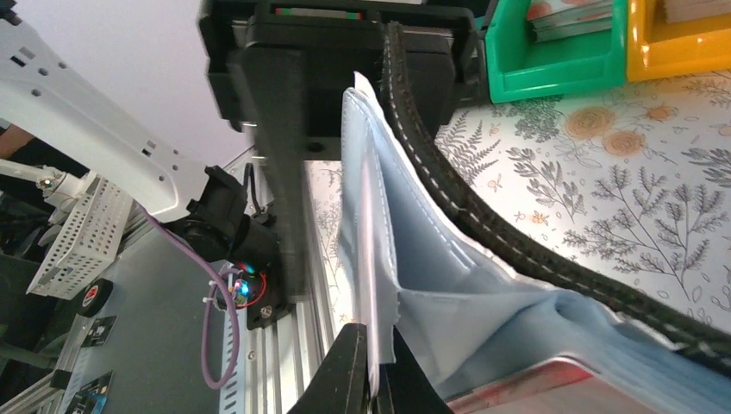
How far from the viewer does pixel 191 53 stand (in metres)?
0.595

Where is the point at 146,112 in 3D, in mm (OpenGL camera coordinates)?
(-388, 171, -644)

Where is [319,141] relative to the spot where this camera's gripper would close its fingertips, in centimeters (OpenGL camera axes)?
(-2.3, 6.4, -6.7)

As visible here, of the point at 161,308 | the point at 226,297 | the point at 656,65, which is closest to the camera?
the point at 656,65

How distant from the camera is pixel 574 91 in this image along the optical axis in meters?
0.350

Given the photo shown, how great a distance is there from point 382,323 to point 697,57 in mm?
359

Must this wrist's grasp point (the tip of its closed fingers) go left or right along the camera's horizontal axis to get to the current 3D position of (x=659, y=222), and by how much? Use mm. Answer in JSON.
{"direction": "right", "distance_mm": 215}

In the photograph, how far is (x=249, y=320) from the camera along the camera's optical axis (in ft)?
1.469

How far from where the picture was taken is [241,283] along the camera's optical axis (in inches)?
18.74

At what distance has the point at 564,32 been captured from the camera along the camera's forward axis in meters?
0.414

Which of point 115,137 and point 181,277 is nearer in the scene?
point 115,137

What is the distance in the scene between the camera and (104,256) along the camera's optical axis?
2.584 ft

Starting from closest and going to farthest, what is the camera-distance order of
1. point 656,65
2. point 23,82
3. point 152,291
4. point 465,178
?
point 23,82 → point 656,65 → point 465,178 → point 152,291

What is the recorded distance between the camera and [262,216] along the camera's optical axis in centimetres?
55.0

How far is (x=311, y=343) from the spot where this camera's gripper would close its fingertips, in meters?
0.321

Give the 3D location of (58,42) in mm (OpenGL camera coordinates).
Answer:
(-460, 249, -546)

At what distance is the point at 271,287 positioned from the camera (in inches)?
17.92

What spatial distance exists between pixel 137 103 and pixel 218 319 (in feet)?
1.330

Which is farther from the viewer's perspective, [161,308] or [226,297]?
[161,308]

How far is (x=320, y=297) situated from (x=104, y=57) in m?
0.514

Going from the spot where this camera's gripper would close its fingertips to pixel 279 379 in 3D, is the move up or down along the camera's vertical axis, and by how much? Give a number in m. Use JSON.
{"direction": "down", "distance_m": 0.144}

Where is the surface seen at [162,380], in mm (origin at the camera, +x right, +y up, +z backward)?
(-275, -229, -492)

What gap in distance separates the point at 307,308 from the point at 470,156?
0.822 ft

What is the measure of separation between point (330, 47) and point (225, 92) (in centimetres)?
5.9

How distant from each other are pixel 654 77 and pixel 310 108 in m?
0.317

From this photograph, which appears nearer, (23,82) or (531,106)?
(23,82)

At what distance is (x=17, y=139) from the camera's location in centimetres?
114.0
